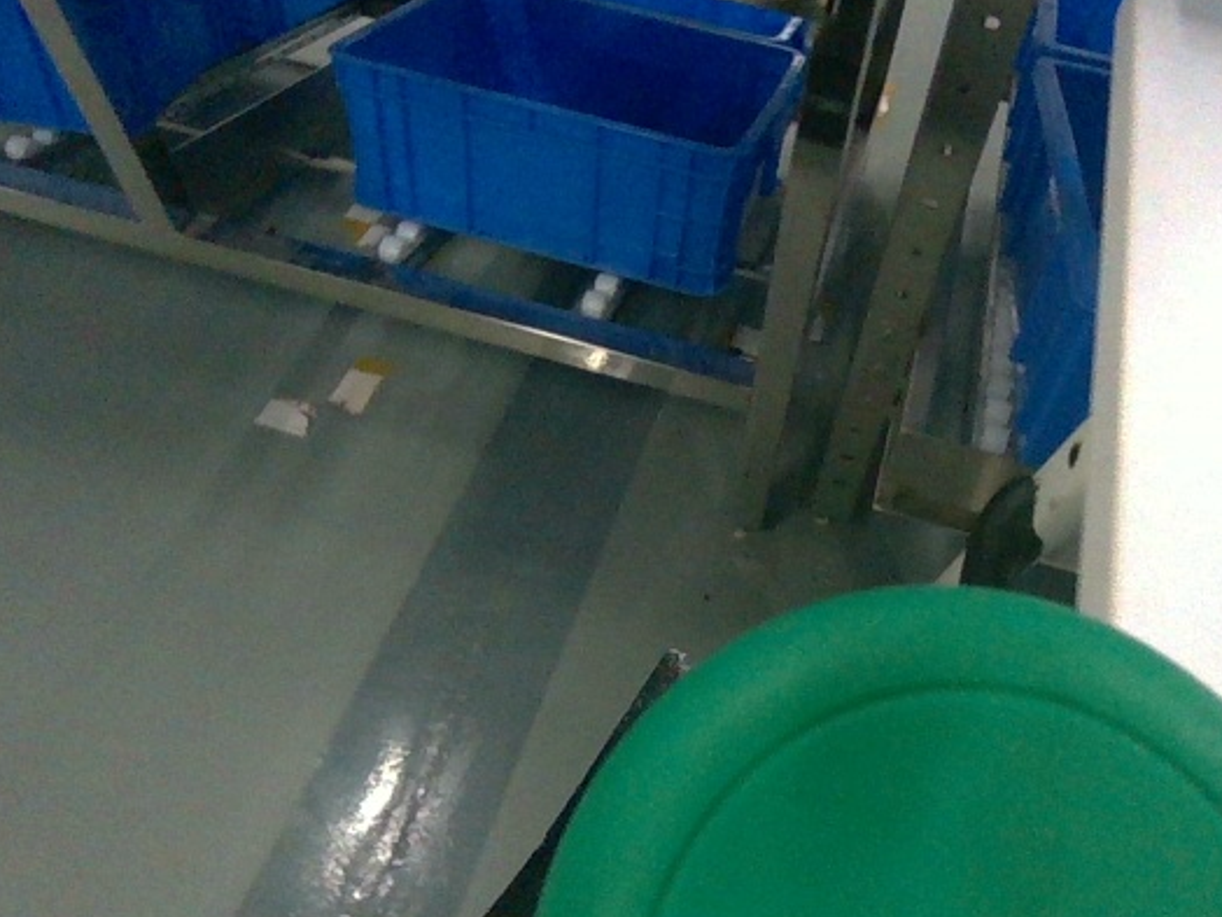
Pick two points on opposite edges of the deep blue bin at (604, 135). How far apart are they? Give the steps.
Physical size ~ 42.9 cm
Endpoints: (336, 65), (755, 175)
Size in pixels = sqrt((755 - 336)**2 + (175 - 65)**2) = 433 px
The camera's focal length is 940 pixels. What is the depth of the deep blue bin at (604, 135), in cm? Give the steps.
Distance = focal length * physical size / size in pixels = 940 * 42.9 / 433 = 93.1 cm
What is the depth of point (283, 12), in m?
1.30
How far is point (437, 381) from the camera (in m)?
1.24
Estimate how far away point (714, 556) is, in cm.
112.1
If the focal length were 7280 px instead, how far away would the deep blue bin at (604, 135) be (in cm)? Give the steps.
Distance = focal length * physical size / size in pixels = 7280 * 42.9 / 433 = 721.3 cm
